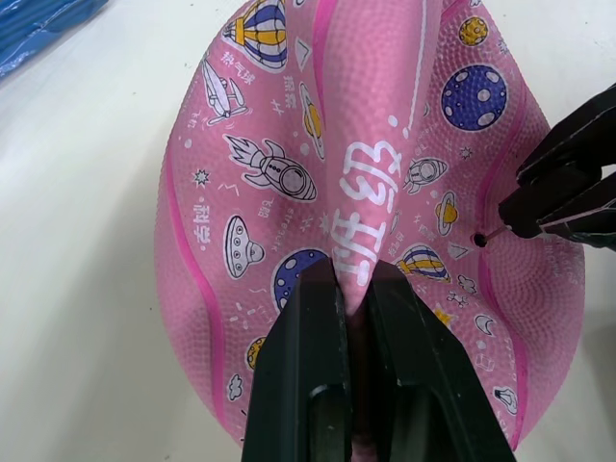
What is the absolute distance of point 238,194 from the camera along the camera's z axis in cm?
12.7

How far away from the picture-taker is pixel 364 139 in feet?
0.232

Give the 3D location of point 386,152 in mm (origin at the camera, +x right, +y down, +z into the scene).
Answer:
(14, -15, 71)

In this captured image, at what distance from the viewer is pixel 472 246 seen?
14.7 centimetres

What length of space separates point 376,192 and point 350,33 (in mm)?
32

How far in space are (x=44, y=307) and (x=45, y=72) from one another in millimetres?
208

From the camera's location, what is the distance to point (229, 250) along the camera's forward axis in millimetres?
123

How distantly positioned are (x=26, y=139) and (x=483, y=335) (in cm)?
33.3

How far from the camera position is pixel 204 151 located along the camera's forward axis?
0.126m

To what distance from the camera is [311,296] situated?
7.1cm

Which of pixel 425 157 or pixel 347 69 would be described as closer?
pixel 347 69

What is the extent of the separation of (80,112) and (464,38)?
280 millimetres

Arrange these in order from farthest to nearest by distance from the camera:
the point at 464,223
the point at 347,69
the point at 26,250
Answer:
1. the point at 26,250
2. the point at 464,223
3. the point at 347,69

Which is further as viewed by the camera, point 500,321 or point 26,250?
point 26,250

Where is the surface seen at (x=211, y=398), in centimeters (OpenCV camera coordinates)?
(-3.0, 5.1, 11.4)

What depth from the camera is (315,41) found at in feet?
0.274

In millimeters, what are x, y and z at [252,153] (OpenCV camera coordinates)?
(-20, -26, 130)

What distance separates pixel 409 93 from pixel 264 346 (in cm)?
5.5

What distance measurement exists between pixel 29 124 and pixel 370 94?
12.65 inches

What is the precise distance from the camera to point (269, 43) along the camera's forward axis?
0.123 m

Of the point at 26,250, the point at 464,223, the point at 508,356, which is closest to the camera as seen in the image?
the point at 508,356

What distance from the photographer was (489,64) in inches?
5.50

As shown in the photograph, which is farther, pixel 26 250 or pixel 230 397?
pixel 26 250
